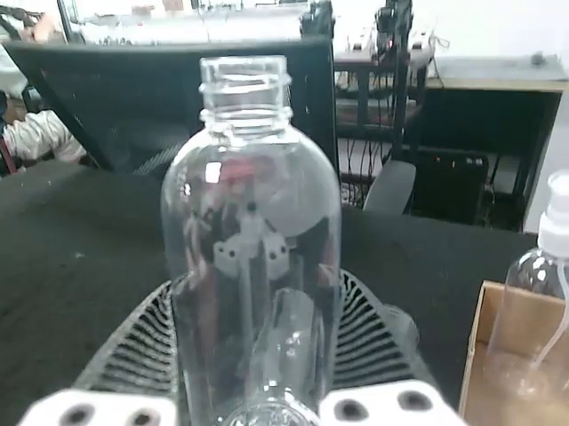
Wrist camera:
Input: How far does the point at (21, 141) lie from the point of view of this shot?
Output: 176.0 centimeters
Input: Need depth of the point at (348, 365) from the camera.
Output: 11.8 centimeters
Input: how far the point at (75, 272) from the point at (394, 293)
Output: 37.4 centimeters
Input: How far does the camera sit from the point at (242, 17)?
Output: 143.3 centimeters
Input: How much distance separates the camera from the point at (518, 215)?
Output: 182.1 centimeters
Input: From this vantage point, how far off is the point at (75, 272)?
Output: 49.2 centimeters
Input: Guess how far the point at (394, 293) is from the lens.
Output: 41.7 centimeters
